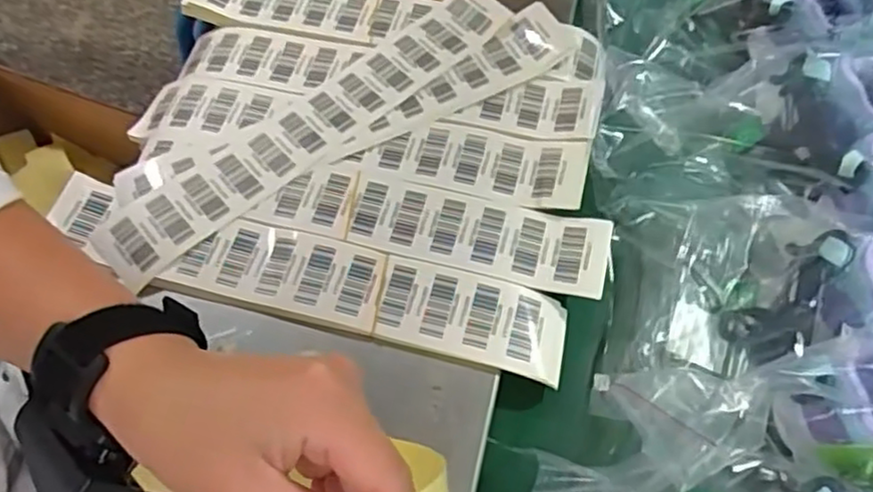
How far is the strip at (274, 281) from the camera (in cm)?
41.7
